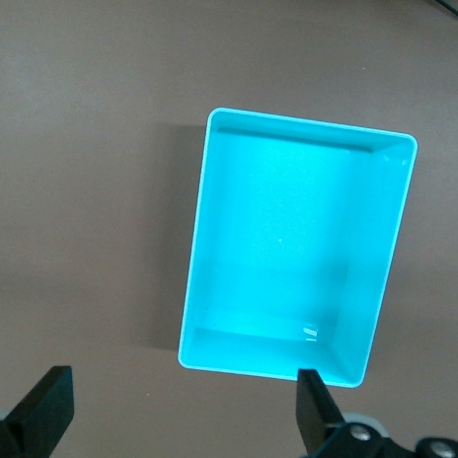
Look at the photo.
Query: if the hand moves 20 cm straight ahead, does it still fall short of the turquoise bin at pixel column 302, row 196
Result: yes
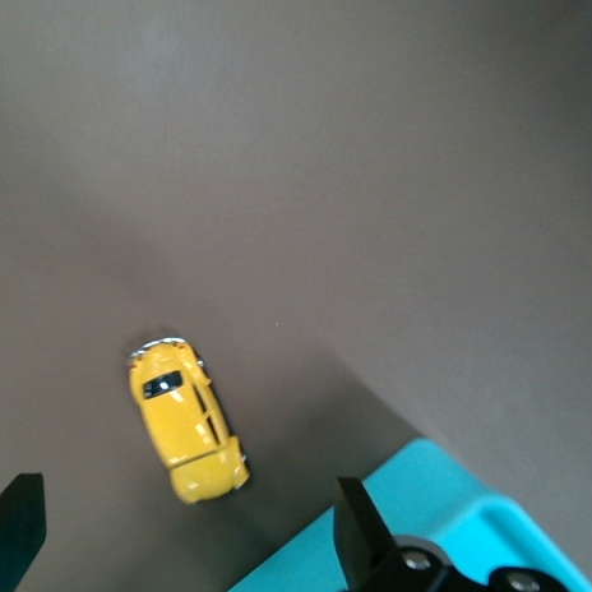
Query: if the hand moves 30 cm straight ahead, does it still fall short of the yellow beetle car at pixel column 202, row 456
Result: no
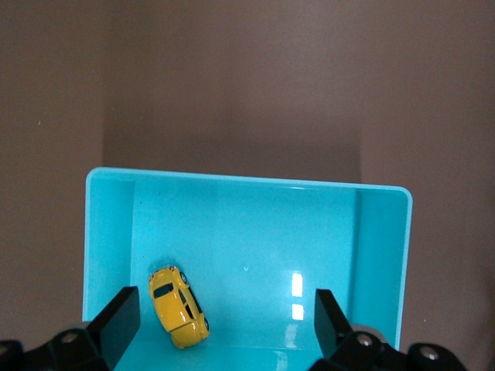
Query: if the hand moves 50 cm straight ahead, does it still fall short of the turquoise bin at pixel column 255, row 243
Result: no
